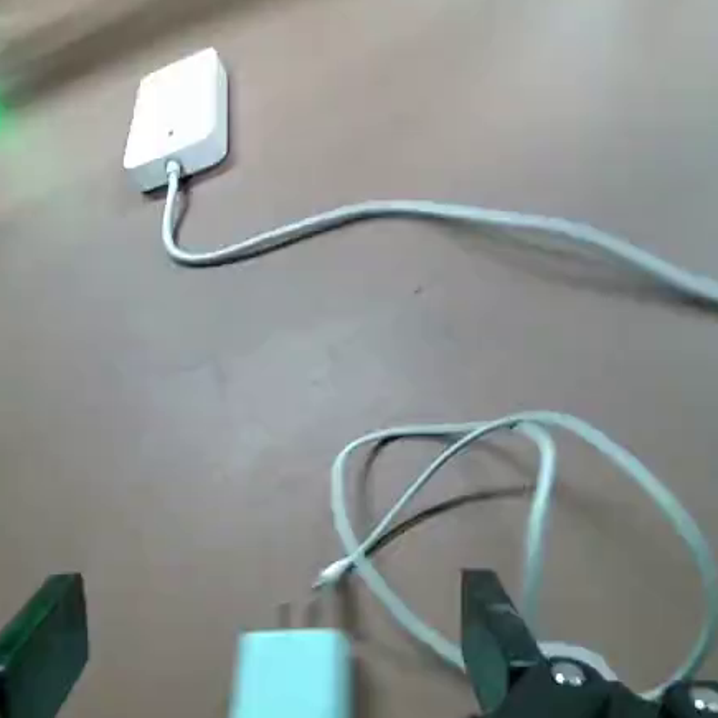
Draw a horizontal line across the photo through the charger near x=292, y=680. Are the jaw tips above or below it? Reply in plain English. The jaw tips appear above the charger near x=292, y=680 in the photo.
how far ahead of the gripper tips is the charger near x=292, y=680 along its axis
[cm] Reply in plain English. I'd say 7.5 cm.
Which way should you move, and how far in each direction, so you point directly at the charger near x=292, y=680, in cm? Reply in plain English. Needs 0.0 cm to the right and 7.8 cm down to point at the charger near x=292, y=680.
